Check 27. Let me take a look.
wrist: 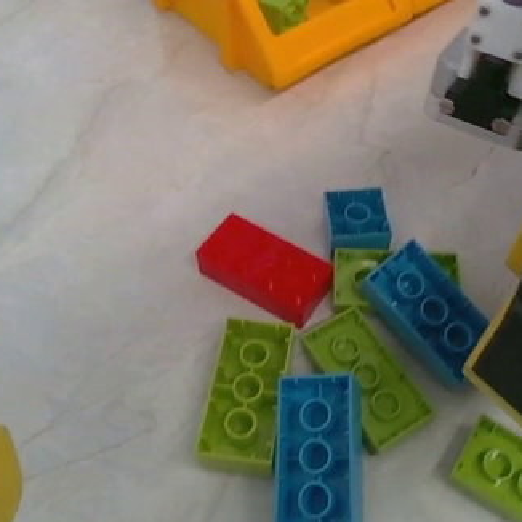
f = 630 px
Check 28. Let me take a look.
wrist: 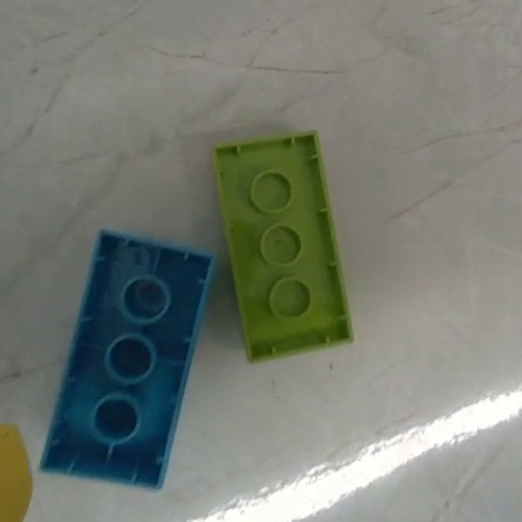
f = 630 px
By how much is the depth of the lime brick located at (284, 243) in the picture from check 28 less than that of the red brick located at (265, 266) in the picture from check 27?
12.6cm
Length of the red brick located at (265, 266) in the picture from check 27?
approximately 6.7cm
